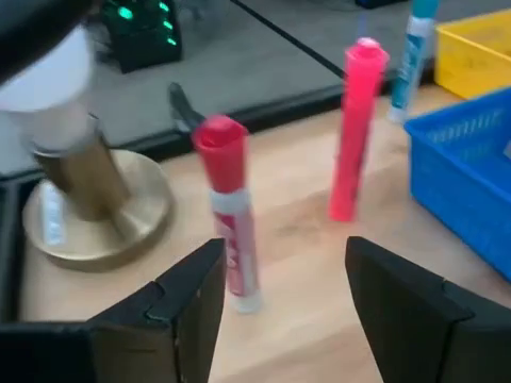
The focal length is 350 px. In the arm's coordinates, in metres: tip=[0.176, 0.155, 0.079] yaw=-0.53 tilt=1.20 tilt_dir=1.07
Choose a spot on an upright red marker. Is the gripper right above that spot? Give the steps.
Upright red marker: pixel (229, 213)
Spot straight below the gripper: (293, 373)
Error right in the image: about -0.022 m
Error up in the image: about 0.030 m
Image right, in the arm's axes = (cos(yaw), sin(yaw)) = (cos(-0.53), sin(-0.53)) = (0.863, -0.506)
Image up, in the arm's axes = (-sin(yaw), cos(yaw)) = (0.506, 0.863)
Move = error right * image right + error up * image up = -0.022 * (0.863, -0.506) + 0.030 * (0.506, 0.863) = (-0.004, 0.037) m
Goal = tip + move = (0.176, 0.155) + (-0.004, 0.037) = (0.172, 0.192) m
Distance to move = sqrt((-0.004)^2 + 0.037^2) = 0.037 m
Lined up (within 0.02 m)? 0.037 >= 0.02, so no
